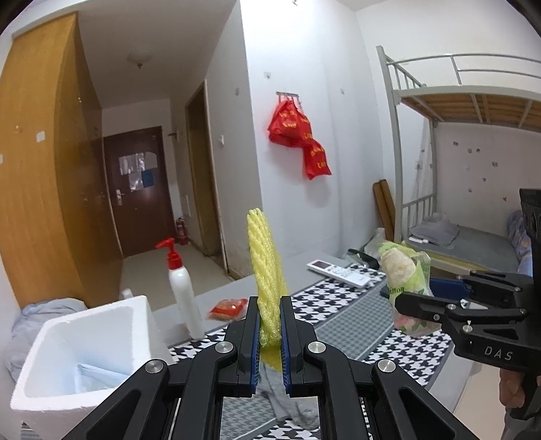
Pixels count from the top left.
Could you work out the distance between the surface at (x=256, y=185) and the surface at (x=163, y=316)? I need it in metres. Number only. 1.157
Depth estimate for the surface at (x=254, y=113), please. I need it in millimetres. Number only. 1373
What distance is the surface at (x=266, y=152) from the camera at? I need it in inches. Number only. 57.3
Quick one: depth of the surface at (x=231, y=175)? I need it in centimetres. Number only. 180.0
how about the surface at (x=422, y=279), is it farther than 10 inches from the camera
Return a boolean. False
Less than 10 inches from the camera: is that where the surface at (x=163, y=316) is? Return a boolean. False
